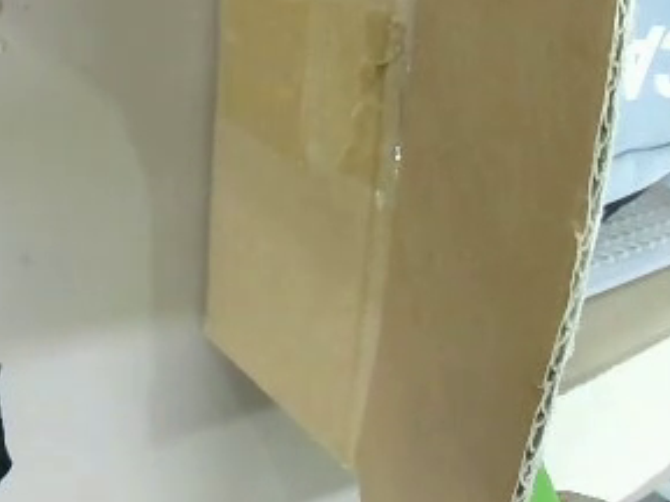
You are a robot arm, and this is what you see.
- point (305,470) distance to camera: 0.422 meters
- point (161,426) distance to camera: 0.352 meters
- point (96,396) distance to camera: 0.325 meters
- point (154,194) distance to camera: 0.306 meters
